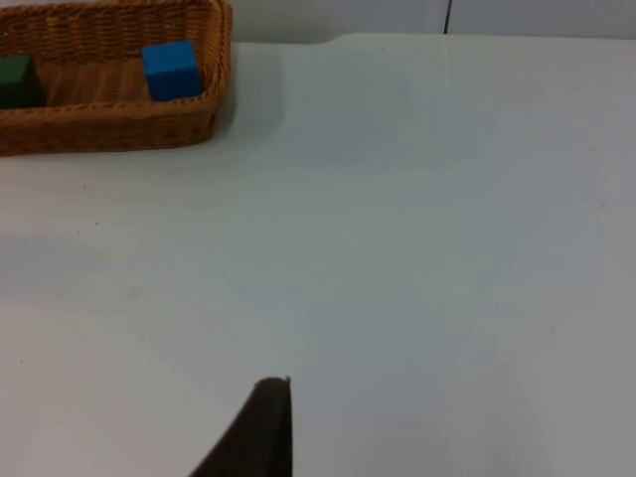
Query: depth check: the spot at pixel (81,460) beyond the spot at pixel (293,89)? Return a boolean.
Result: False
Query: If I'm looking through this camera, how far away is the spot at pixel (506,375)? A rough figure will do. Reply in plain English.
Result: The spot at pixel (506,375) appears at a camera distance of 43 cm.
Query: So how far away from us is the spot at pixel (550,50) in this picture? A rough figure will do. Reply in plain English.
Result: The spot at pixel (550,50) lies at roughly 70 cm from the camera.
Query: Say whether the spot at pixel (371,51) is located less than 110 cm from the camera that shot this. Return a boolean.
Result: True
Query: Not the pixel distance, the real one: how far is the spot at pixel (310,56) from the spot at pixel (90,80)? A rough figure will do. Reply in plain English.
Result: The distance of the spot at pixel (310,56) from the spot at pixel (90,80) is about 24 cm.
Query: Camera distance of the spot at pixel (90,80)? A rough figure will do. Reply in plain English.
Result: Relative to the camera, the spot at pixel (90,80) sits at a depth of 65 cm.
